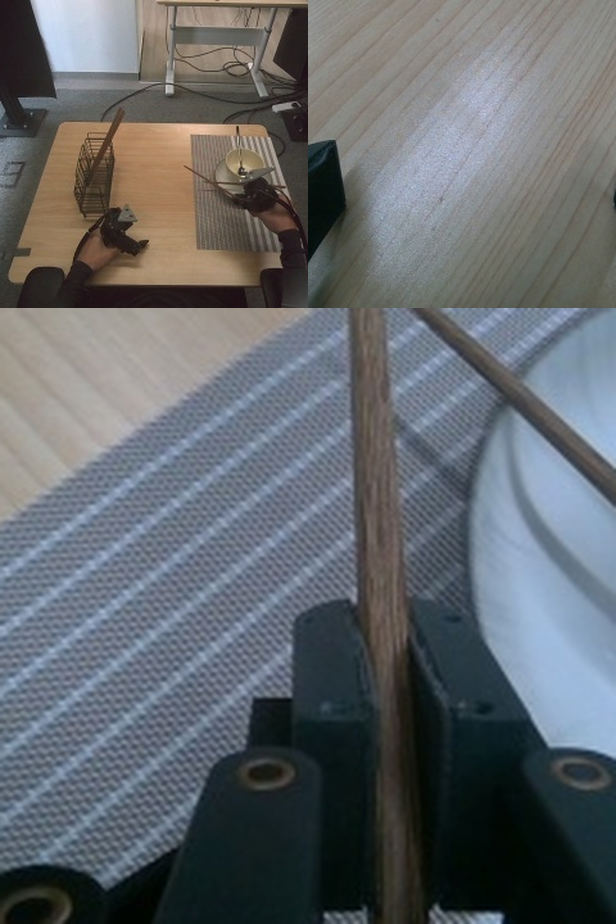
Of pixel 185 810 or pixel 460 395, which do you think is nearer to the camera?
pixel 185 810

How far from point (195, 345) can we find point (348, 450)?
2.25 inches

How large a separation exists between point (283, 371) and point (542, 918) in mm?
177

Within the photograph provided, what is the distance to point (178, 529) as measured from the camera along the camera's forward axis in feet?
0.627

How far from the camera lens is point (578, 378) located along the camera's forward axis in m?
0.187

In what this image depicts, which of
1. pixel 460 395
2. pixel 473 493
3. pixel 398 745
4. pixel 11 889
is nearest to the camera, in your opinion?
pixel 11 889

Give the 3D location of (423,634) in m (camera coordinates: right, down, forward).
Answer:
(0.015, 0.002, 0.093)

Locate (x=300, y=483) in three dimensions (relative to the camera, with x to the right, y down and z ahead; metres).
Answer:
(-0.002, -0.037, 0.198)

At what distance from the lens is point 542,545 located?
183 mm

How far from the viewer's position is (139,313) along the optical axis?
215 mm

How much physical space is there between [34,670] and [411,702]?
0.388 feet

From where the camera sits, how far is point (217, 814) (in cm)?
6.5

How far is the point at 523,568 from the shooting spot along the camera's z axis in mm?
178

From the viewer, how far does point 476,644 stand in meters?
0.091

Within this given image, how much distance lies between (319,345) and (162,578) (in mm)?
87

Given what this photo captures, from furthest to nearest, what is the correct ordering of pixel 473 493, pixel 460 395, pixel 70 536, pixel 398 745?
pixel 460 395 → pixel 70 536 → pixel 473 493 → pixel 398 745

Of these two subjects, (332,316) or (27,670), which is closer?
(27,670)

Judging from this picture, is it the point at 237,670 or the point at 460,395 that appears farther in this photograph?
the point at 460,395

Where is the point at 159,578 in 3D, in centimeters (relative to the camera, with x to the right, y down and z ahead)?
(-3.9, -1.0, 18.6)

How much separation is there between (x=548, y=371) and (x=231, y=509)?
89 mm

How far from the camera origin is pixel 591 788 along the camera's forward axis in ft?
0.223

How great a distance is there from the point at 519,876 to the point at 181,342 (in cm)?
18.6

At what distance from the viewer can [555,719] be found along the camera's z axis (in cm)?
16.5
